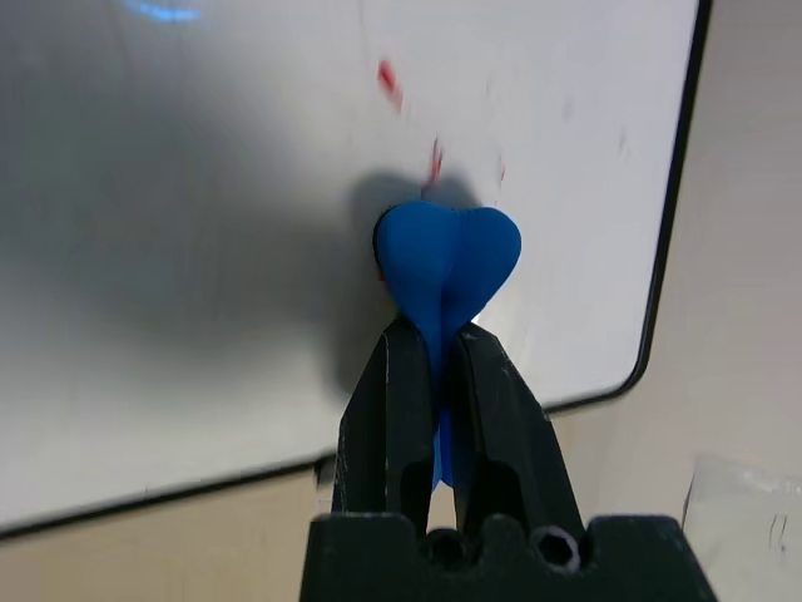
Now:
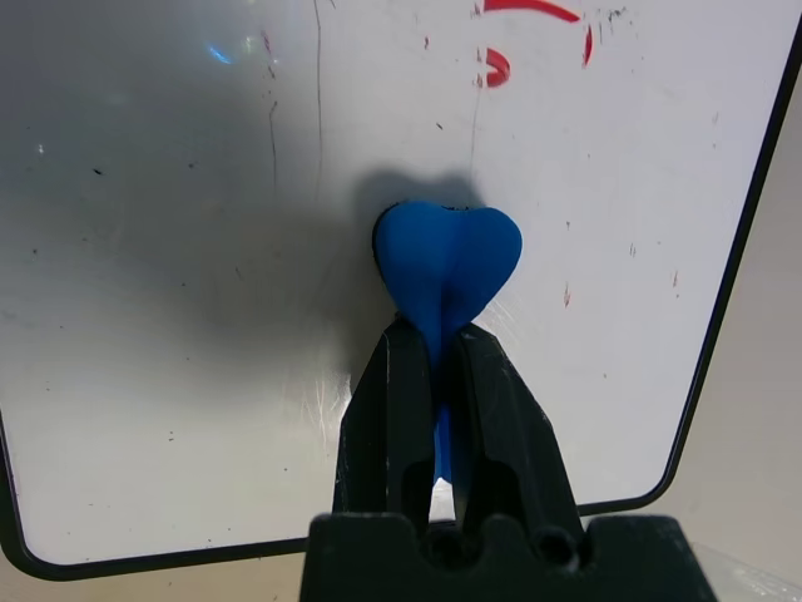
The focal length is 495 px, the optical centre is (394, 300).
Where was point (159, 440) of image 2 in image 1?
[23, 375]
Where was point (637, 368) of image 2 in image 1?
[602, 229]
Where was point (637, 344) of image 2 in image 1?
[597, 199]
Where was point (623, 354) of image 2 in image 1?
[582, 213]
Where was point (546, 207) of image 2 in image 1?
[454, 28]
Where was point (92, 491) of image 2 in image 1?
out of view
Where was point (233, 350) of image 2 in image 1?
[88, 253]
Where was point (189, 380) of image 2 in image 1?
[40, 296]
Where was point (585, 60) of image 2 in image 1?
out of view
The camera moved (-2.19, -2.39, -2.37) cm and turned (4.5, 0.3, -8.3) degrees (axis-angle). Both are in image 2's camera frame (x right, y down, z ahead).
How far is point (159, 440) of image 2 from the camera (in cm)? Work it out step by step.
In image 1: (23, 375)
Lens distortion: small
With the camera's turn undone = (23, 375) rotated by (-4.5, -0.3, 8.3) degrees = (5, 360)
Disparity in x = 5 - 159 = -154 px
Pixels from centre = 5 - 394 = -389 px
Depth = (focal length * move right - pixels from centre * move ahead) / disparity = (495 * (-2.19) - (-389) * (-2.37)) / (-154) = (-1084.05 - 921.93) / (-154) = -2005.98 / (-154) = 13.0 cm
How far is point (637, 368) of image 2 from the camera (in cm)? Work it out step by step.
In image 1: (602, 229)
Lens distortion: small
With the camera's turn undone = (602, 229) rotated by (-4.5, -0.3, 8.3) degrees = (603, 299)
Disparity in y = 299 - 368 = -69 px
Pixels from centre = 299 - 300 = -1 px
Depth = (focal length * move down - pixels from centre * move ahead) / disparity = (495 * (-2.39) - (-1) * (-2.37)) / (-69) = (-1183.05 - 2.37) / (-69) = -1185.42 / (-69) = 17.2 cm
